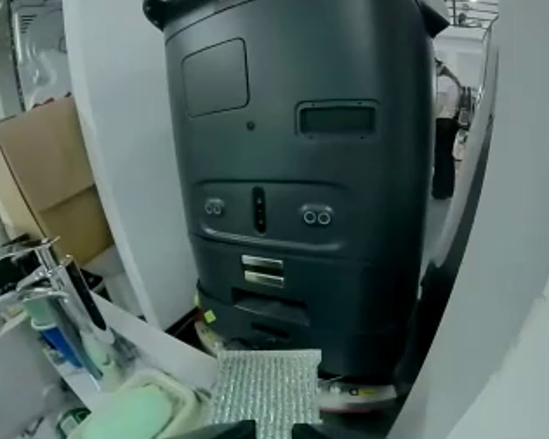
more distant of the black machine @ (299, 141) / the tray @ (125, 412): The black machine.
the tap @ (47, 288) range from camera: 7.3in.
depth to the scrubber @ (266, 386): 6.5in.
